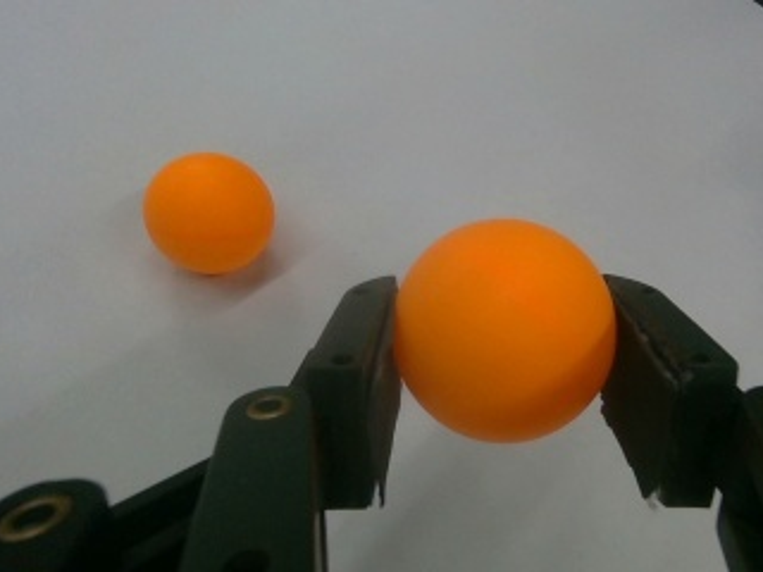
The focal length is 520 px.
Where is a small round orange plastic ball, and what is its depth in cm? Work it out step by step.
Location: (208, 203)
Edge pixels: (208, 153), (208, 272)
Apparent size = 272 - 153 = 119 px
True size: about 3.8 cm
Distance from the camera = focal length * true size / apparent size = 520 * 3.8 / 119 = 16.6 cm
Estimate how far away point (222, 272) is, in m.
0.174
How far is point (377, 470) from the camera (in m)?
0.077
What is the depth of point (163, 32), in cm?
23.7
